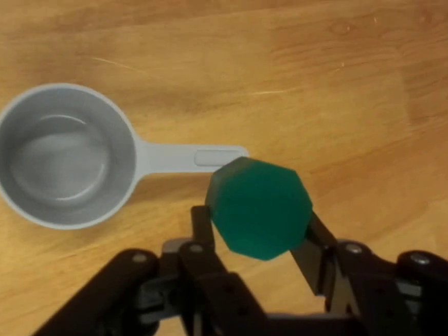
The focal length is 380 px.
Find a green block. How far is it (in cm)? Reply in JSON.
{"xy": [259, 204], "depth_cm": 14.6}
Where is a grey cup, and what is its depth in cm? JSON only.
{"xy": [71, 158], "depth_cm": 27.8}
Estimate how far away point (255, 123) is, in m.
0.34
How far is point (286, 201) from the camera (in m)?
0.14
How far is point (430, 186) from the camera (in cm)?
43.5
